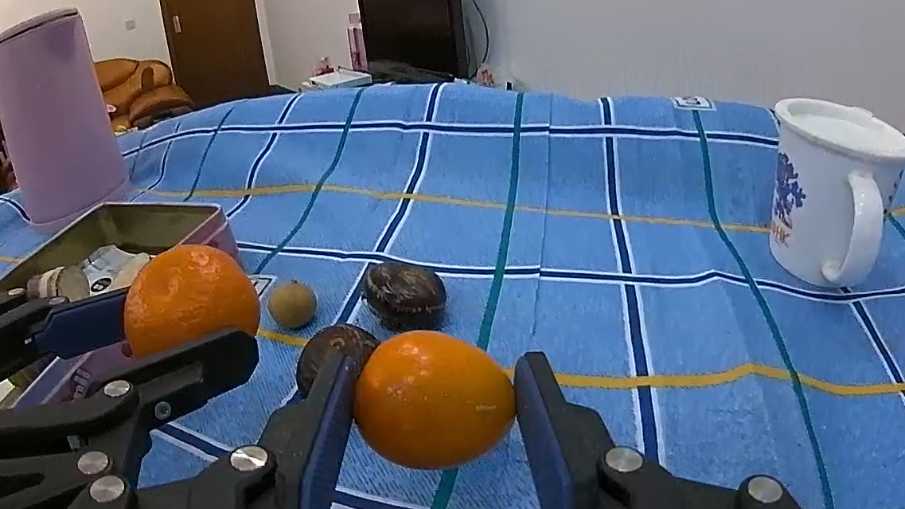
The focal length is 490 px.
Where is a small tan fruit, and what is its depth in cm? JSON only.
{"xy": [292, 303], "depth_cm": 25.0}
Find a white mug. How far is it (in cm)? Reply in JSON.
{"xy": [832, 191], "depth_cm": 20.1}
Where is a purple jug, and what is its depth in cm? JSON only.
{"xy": [55, 120], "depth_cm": 38.0}
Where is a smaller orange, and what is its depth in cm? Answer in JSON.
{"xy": [436, 398], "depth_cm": 10.7}
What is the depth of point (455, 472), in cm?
17.0
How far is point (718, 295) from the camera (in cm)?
22.6
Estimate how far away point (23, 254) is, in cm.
37.0
